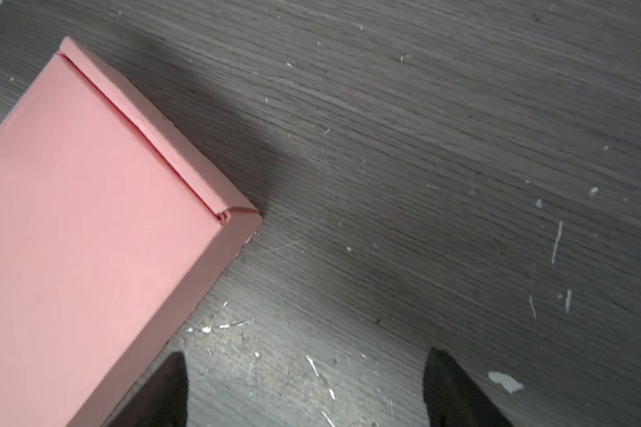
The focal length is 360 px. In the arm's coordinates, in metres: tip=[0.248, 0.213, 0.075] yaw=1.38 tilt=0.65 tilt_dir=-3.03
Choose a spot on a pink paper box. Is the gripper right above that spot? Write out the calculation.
Pink paper box: at (87, 228)
Where the gripper would land: (338, 307)
Gap right in the image ≈ -0.091 m
Gap up in the image ≈ 0.033 m
Image right, in the arm's axes = (cos(yaw), sin(yaw)) = (cos(1.38), sin(1.38)) = (0.190, 0.982)
Image up, in the arm's axes = (-sin(yaw), cos(yaw)) = (-0.982, 0.190)
Move = gap right × image right + gap up × image up = -0.091 × (0.190, 0.982) + 0.033 × (-0.982, 0.190) = (-0.050, -0.083) m
Target = tip + move = (0.248, 0.213) + (-0.050, -0.083) = (0.198, 0.130) m
Distance to move = √((-0.050)² + (-0.083)²) = 0.097 m
Lined up (within 0.02 m)? 0.097 ≥ 0.02, so no
